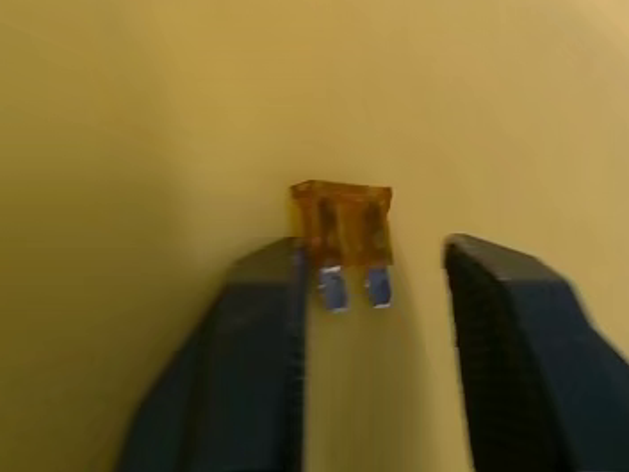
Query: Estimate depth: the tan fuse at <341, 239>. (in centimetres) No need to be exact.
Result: 10 centimetres
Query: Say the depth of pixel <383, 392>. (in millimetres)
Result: 102 millimetres
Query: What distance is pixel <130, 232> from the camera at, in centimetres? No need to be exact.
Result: 8 centimetres
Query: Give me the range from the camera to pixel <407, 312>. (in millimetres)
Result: 113 millimetres
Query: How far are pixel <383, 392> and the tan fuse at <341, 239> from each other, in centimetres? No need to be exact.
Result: 2 centimetres
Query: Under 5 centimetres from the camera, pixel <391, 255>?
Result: no
